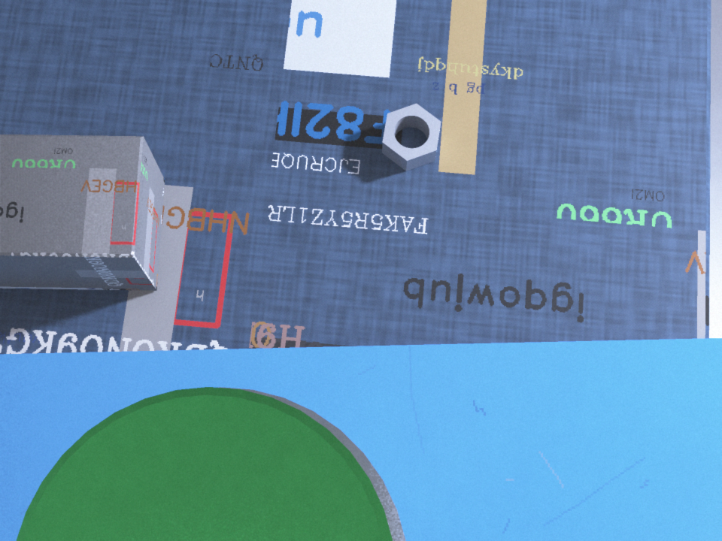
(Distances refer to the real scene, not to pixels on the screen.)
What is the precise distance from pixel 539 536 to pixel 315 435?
16.6 centimetres

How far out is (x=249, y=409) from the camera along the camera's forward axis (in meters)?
0.221

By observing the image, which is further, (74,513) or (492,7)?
(492,7)

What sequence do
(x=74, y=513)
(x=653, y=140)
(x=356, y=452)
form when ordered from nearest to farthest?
(x=74, y=513) < (x=356, y=452) < (x=653, y=140)

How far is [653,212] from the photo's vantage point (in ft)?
1.295

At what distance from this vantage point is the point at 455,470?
0.367 metres

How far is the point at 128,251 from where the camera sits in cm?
34.9

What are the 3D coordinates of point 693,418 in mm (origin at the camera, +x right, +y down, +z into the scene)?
(111, 49, 371)

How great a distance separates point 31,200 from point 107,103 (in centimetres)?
6.8

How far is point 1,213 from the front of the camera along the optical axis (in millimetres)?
353

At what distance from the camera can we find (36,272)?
36.8 centimetres

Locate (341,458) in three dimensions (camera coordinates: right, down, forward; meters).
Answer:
(-0.004, 0.037, 0.218)

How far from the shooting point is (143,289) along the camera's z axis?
0.386 meters

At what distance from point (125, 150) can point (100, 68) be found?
0.068m

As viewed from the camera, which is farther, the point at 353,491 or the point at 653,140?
the point at 653,140

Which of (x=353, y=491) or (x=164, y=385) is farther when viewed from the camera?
(x=164, y=385)

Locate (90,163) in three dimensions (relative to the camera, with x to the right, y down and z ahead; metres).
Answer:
(-0.087, -0.034, 0.358)

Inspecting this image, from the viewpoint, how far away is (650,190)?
397 millimetres

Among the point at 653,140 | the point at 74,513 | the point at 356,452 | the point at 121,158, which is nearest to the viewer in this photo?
the point at 74,513

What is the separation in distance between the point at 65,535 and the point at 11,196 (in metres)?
0.168

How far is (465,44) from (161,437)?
240 millimetres

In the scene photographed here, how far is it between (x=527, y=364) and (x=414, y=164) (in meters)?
0.081

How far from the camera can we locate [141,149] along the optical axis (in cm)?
35.9
